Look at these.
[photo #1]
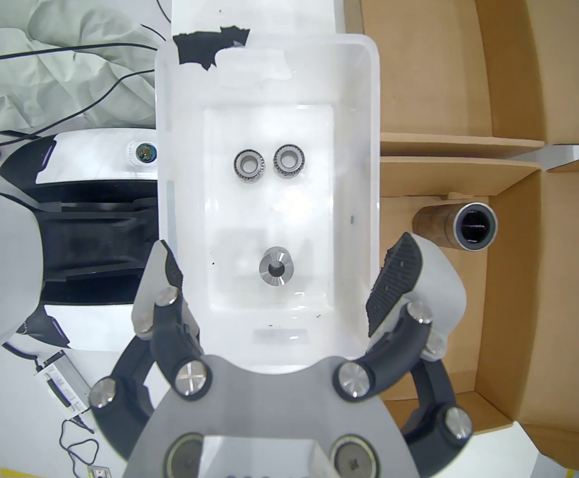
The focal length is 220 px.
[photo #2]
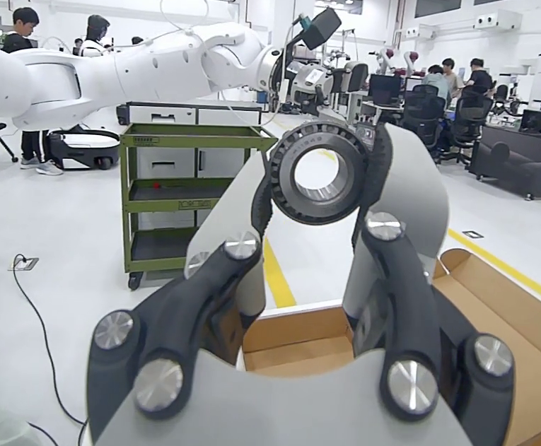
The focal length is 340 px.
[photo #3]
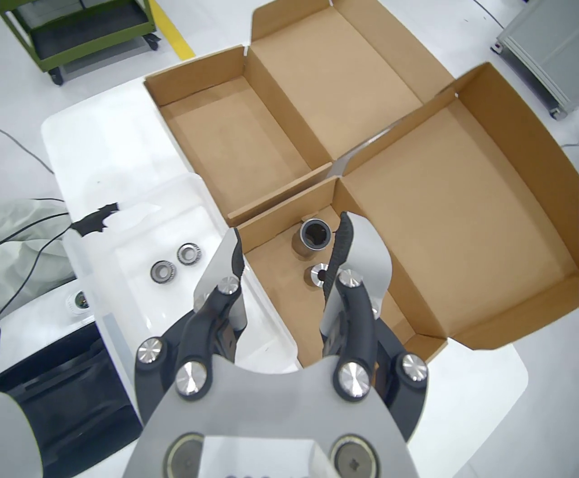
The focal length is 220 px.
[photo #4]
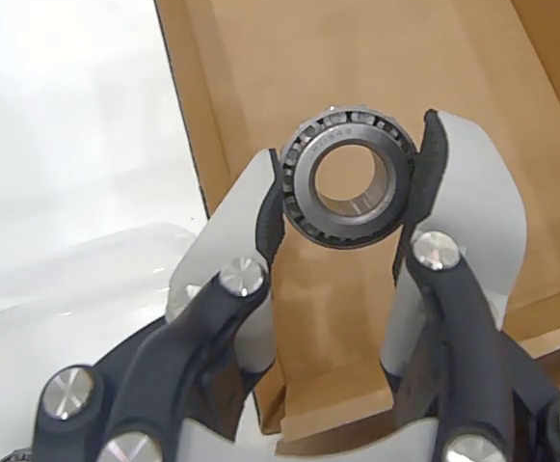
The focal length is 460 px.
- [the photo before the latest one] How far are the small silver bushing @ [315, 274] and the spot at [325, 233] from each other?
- 6.6 centimetres
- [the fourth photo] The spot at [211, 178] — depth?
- 21.6 centimetres
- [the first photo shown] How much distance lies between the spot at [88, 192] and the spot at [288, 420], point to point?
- 72.6 centimetres
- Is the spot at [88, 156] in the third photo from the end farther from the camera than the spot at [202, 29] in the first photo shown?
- yes
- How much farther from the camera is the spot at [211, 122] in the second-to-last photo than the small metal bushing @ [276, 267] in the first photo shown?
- 20.3 centimetres
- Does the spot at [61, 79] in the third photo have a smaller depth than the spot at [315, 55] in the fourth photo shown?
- no
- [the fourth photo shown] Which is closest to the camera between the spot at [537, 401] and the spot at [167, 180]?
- the spot at [537, 401]
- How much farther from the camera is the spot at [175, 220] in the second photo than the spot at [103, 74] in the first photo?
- 154.2 centimetres
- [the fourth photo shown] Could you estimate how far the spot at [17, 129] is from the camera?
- 28.1 centimetres
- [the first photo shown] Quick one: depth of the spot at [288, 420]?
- 5.0 centimetres
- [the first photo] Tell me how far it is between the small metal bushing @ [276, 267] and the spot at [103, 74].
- 59.2 centimetres
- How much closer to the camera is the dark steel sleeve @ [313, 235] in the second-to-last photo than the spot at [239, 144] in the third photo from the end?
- 120.0 centimetres
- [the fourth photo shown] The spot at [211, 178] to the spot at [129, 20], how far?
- 14.1 centimetres
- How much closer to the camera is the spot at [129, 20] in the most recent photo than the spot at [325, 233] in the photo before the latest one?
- 5.6 centimetres
